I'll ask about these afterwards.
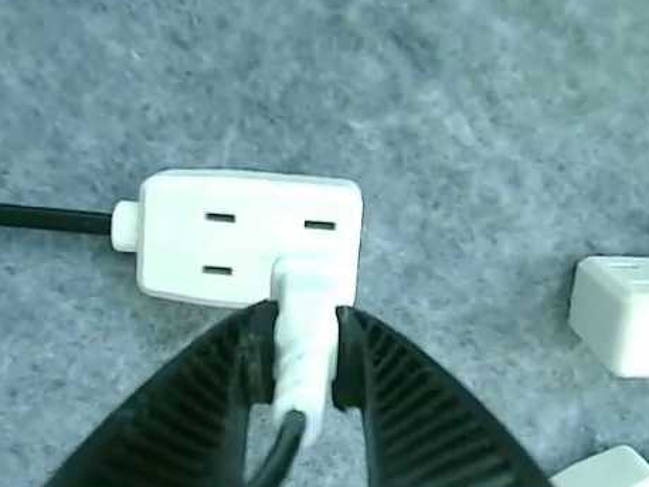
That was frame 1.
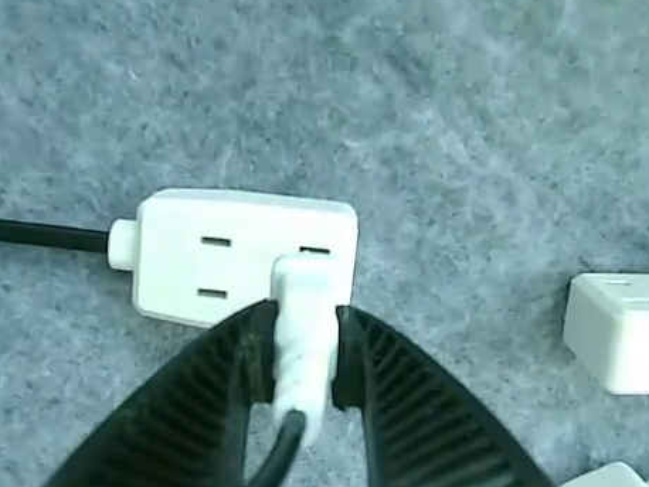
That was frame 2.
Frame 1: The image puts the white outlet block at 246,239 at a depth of 14.2cm.
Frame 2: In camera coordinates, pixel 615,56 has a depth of 16.0cm.
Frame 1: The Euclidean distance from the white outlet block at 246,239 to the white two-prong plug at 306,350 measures 3.4cm.
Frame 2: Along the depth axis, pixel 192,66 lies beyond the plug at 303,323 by 3.4cm.
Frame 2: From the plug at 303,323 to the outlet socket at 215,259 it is 3.2cm.
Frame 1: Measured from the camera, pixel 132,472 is 8.7cm away.
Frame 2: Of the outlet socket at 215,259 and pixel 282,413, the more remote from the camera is the outlet socket at 215,259.
